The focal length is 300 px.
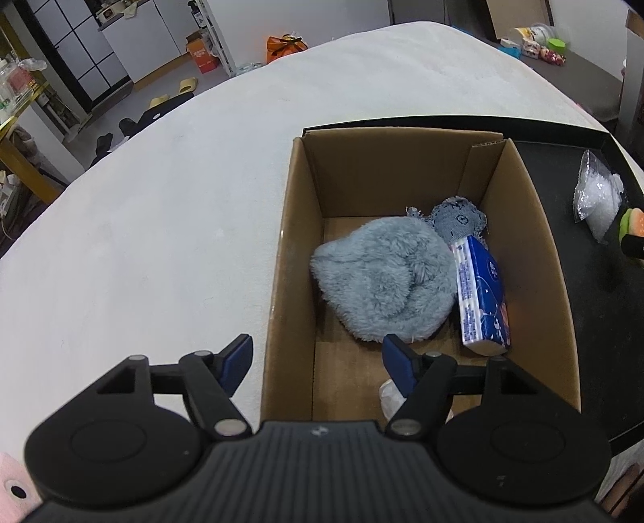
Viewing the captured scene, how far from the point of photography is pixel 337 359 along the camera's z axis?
0.673 feet

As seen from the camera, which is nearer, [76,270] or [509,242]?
[509,242]

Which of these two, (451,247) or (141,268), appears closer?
(451,247)

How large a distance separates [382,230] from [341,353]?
93mm

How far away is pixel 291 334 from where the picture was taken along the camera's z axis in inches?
6.11

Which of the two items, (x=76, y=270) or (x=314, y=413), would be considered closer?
(x=314, y=413)

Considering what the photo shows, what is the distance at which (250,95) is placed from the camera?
0.445 m

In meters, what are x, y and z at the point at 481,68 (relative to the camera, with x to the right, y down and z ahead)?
(0.274, -0.337, 0.364)

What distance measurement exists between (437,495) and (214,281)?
0.900 ft

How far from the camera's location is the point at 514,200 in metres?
0.165

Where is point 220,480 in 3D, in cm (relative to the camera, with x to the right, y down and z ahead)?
(-1.8, 3.8, 4.3)

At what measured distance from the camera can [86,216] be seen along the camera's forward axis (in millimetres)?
409

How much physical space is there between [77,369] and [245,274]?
26.3 cm

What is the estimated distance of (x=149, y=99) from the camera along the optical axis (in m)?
1.693

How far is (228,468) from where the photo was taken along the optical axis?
46 mm

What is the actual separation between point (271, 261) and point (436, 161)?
0.168m

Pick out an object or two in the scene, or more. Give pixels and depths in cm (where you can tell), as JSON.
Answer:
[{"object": "blue tissue pack", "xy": [481, 294], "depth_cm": 15.7}, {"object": "grey fluffy hat", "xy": [382, 282], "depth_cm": 16.3}, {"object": "cardboard box", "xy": [290, 250], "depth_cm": 15.9}, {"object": "black tray", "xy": [604, 306]}, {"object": "small denim plush", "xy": [457, 217], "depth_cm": 21.3}]

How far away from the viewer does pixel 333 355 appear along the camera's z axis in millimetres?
207
